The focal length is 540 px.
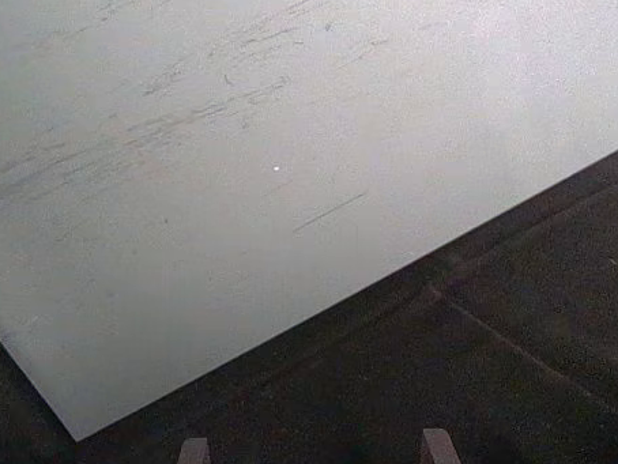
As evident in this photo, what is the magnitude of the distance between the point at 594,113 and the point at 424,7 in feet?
1.22

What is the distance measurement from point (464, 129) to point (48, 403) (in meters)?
0.70

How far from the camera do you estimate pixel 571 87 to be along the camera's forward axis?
86.3 cm

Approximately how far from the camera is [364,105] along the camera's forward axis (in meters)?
0.74

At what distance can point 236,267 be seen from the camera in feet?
2.42

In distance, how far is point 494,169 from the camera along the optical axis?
2.802 ft

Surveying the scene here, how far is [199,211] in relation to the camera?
0.70m

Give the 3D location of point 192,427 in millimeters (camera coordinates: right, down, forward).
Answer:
(-83, 139, 376)

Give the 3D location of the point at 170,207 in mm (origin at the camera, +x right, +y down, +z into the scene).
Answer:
(-177, -31, 682)

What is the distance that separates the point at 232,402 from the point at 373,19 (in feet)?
1.76

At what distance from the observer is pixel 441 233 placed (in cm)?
85.2

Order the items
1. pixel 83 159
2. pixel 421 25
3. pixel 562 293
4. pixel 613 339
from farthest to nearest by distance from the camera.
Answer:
pixel 421 25 > pixel 83 159 > pixel 562 293 > pixel 613 339

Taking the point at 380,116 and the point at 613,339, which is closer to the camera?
the point at 613,339

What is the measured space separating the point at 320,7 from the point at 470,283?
17.16 inches

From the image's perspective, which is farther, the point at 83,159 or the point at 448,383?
the point at 83,159

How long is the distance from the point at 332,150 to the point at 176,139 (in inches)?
8.38

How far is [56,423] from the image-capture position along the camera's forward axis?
26.47 inches

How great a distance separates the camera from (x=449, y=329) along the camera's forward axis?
0.38 meters

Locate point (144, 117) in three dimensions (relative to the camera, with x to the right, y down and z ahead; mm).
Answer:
(-197, -137, 640)

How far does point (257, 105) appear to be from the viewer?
687 millimetres

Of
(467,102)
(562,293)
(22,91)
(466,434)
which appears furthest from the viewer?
(467,102)

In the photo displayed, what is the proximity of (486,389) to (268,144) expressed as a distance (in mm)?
467

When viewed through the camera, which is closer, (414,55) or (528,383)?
(528,383)
